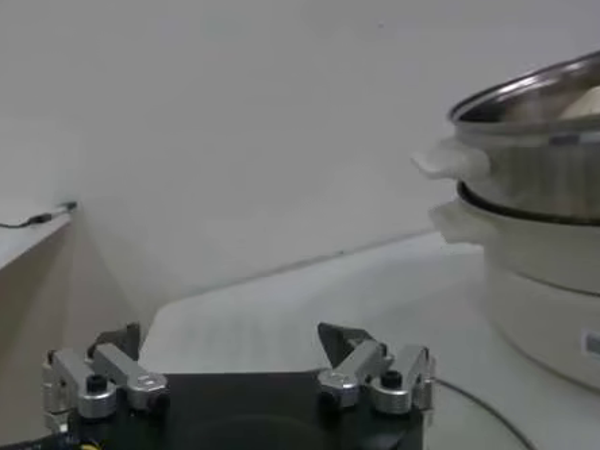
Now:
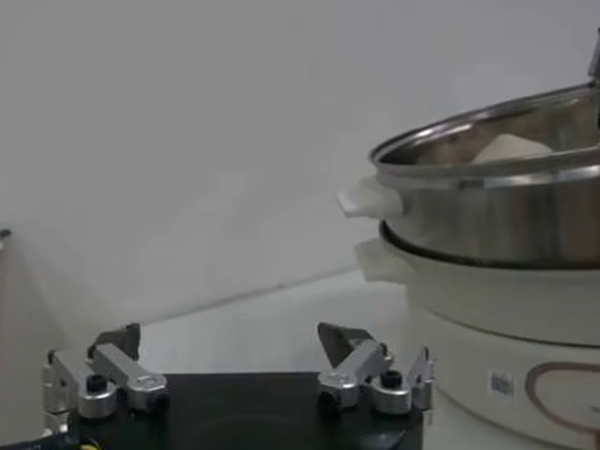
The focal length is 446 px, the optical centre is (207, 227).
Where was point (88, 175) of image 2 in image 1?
[149, 146]
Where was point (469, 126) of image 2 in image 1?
[559, 79]
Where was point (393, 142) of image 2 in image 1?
[475, 99]
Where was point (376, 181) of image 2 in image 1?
[457, 141]
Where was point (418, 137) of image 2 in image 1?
[501, 92]
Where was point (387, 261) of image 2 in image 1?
[468, 223]
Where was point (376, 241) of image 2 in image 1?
[453, 203]
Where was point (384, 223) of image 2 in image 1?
[463, 185]
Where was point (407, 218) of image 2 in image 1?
[494, 177]
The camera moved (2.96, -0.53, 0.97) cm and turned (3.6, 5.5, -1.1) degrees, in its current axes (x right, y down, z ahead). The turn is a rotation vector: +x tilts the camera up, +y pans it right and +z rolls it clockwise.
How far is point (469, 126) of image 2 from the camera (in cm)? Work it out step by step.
Same point in image 1: (559, 79)
Lens distortion: small
Corrected for the turn = (559, 79) rotated by (-3.6, -5.5, 1.1) degrees = (491, 124)
Parallax in x = 491 - 469 = 22 px
Pixels from centre = 491 - 207 = 284 px
Depth = (focal length * move right - pixels from centre * move ahead) / parallax = (446 * 2.96 - 284 * 0.97) / 22 = (1320.16 - 275.48) / 22 = 1044.68 / 22 = 47.5 cm
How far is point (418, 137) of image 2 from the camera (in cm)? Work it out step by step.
Same point in image 1: (501, 92)
Lens distortion: small
Corrected for the turn = (501, 92) rotated by (-3.6, -5.5, 1.1) degrees = (441, 133)
Parallax in x = 441 - 418 = 23 px
Pixels from centre = 441 - 207 = 234 px
Depth = (focal length * move right - pixels from centre * move ahead) / parallax = (446 * 2.96 - 234 * 0.97) / 23 = (1320.16 - 226.98) / 23 = 1093.18 / 23 = 47.5 cm
